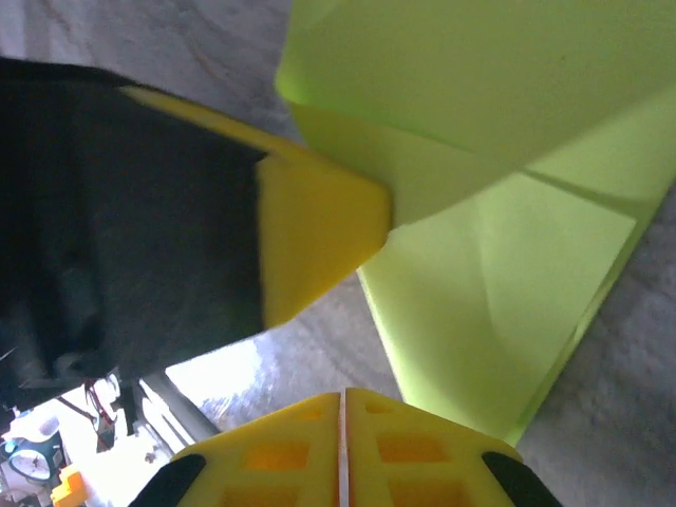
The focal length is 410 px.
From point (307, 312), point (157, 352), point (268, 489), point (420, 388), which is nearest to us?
point (268, 489)

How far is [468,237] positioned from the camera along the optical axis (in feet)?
0.30

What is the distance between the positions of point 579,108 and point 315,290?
2.35 inches

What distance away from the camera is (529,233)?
8.2cm

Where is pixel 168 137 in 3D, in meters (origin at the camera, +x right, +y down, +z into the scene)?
(-0.029, -0.020, 0.069)

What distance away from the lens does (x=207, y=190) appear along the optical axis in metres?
0.07

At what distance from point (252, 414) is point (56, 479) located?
2.766 feet

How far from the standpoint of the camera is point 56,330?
87 millimetres

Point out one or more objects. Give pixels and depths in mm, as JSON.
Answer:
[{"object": "folded lime paper sheet", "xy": [496, 306], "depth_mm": 91}]

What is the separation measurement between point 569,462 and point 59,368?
0.11 metres

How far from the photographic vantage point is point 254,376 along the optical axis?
0.18 meters

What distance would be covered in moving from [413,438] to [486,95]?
0.07 metres

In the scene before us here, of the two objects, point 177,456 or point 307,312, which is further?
point 307,312

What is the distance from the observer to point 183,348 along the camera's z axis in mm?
83

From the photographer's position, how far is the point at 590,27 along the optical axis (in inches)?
2.61

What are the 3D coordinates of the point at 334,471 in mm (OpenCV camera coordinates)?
(-1, 32, 61)

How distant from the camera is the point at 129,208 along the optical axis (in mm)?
73

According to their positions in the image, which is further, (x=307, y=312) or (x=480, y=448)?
(x=307, y=312)
